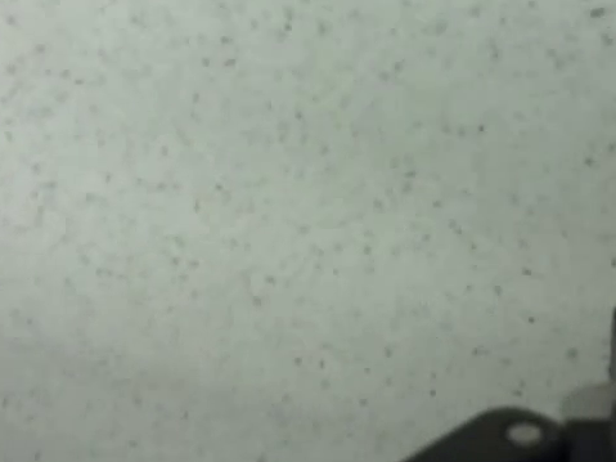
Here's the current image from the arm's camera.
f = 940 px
farther from lens, the spot at pixel (287, 49) or the spot at pixel (217, 342) - the spot at pixel (217, 342)
the spot at pixel (440, 288) depth (from camera) - 23.0 centimeters
the spot at pixel (574, 249)/the spot at pixel (212, 358) closer to camera - the spot at pixel (574, 249)
